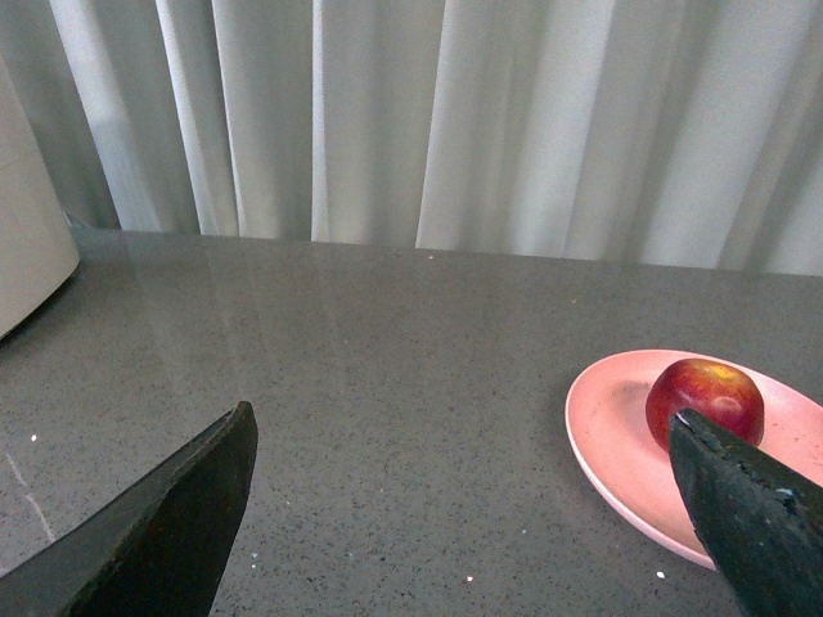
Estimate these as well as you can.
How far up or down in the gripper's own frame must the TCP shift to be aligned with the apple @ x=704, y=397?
down 16.9 cm
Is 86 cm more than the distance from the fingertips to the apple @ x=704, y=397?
yes
